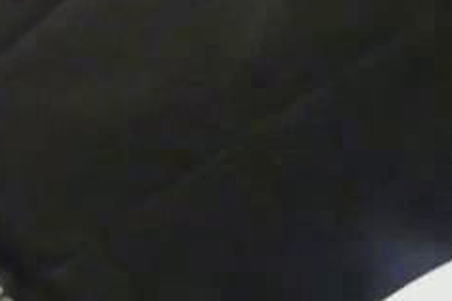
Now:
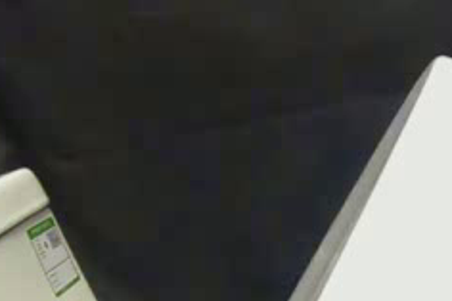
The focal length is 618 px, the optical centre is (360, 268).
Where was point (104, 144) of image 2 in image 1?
[78, 241]
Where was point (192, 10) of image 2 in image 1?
[96, 97]
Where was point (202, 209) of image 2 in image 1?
[185, 261]
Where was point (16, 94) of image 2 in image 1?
out of view
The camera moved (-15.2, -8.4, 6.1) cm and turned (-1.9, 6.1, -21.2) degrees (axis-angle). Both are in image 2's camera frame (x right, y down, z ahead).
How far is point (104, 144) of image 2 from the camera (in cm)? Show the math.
Same point in image 1: (78, 241)
Lens distortion: too large to triangulate
Estimated depth ≈ 110.2 cm
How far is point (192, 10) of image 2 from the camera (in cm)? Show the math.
Same point in image 1: (96, 97)
Lens distortion: too large to triangulate
Estimated depth ≈ 94.2 cm
